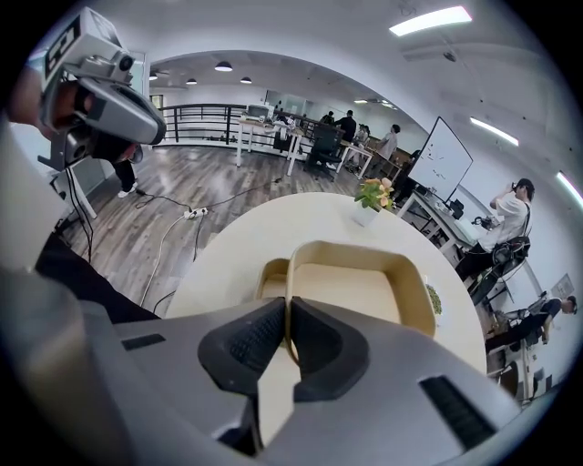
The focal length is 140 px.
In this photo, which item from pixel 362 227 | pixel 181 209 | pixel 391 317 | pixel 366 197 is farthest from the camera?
pixel 181 209

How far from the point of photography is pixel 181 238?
100.9cm

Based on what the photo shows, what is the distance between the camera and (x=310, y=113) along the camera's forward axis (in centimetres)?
393.8

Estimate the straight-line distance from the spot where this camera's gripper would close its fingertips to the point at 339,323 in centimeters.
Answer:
5.3

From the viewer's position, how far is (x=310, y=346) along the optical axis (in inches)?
3.06

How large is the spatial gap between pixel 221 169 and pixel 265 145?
1589 millimetres

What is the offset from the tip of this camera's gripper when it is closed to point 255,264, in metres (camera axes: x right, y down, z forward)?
(-0.055, 0.003, 0.125)

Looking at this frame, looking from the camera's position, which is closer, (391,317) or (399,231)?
(391,317)

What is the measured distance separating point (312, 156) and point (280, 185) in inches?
46.43

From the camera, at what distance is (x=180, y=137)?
2406 mm

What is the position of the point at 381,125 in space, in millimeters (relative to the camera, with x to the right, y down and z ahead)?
(3226, -3848, 3697)

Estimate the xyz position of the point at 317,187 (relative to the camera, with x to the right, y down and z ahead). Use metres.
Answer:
(0.436, -0.740, 2.236)

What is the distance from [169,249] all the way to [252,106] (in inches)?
85.76

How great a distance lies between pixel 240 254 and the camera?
237 millimetres

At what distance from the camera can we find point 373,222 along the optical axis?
0.46 metres

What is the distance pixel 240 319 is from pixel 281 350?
0.14m

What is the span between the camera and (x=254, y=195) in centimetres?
166.8

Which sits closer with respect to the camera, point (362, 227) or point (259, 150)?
point (362, 227)

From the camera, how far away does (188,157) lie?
6.689ft

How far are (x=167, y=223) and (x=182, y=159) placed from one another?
5.655 ft

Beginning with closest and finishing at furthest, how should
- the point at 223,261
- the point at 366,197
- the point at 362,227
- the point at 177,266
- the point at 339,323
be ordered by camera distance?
the point at 339,323 < the point at 223,261 < the point at 366,197 < the point at 362,227 < the point at 177,266

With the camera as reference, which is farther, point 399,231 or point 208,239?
point 208,239

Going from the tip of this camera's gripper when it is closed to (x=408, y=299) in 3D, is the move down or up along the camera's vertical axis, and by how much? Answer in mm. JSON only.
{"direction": "down", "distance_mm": 38}

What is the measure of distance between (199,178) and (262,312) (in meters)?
2.18

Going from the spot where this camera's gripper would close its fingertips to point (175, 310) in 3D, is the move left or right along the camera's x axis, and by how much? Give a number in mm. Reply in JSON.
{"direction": "left", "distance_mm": 153}

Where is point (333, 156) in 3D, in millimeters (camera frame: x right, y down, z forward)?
(869, -1559, 2560)

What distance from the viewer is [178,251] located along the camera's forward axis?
926 millimetres
